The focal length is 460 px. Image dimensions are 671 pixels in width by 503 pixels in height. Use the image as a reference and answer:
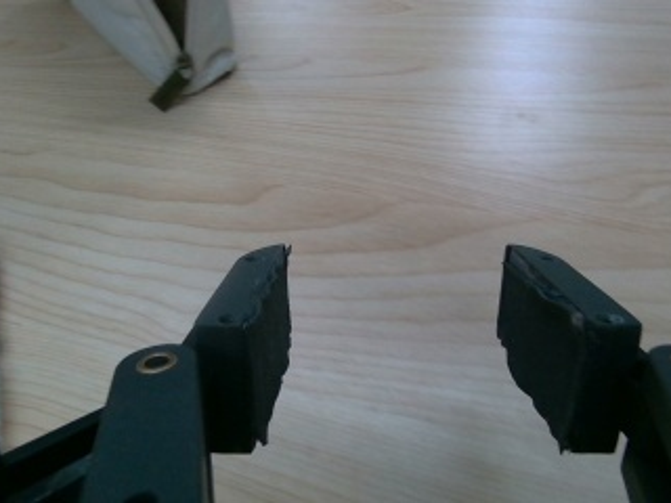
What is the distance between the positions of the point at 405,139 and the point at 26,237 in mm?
174

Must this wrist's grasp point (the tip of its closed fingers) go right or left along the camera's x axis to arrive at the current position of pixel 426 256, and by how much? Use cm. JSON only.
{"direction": "right", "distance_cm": 2.0}

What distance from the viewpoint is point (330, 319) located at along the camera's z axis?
0.162m

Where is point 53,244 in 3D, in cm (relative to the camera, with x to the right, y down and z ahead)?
(-12.1, -0.3, 20.1)

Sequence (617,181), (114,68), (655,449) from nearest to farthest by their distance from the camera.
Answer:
(655,449), (617,181), (114,68)

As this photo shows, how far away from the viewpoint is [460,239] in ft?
0.569

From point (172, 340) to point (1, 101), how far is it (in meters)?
0.209

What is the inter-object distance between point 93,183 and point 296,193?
100mm

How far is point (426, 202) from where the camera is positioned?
0.612 ft

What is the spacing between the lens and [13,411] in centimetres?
15.8

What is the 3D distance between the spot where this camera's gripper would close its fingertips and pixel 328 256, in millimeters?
68

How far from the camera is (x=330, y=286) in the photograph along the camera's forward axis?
17.0 cm

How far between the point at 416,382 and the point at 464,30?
20.8 cm

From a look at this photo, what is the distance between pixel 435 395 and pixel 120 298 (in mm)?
123

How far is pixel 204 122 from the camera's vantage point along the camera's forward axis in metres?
0.236

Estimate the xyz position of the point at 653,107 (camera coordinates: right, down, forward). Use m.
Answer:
(0.146, -0.066, 0.201)

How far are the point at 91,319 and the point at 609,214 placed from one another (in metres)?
0.202

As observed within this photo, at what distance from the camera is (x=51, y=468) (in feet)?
0.210

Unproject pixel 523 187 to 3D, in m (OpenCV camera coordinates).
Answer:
(0.078, -0.026, 0.184)

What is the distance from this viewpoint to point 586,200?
0.579 ft

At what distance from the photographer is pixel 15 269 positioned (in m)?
0.195

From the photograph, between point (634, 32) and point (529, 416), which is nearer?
point (529, 416)

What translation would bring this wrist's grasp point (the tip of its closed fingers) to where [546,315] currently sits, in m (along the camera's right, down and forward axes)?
(0.023, 0.005, -0.033)

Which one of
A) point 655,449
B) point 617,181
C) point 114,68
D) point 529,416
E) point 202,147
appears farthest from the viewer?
point 114,68

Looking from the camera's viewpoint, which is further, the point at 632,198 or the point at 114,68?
the point at 114,68

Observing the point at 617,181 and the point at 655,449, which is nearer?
the point at 655,449

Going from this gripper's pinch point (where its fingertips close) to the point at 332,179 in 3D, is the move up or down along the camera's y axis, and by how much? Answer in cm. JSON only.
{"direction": "up", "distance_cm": 3.8}
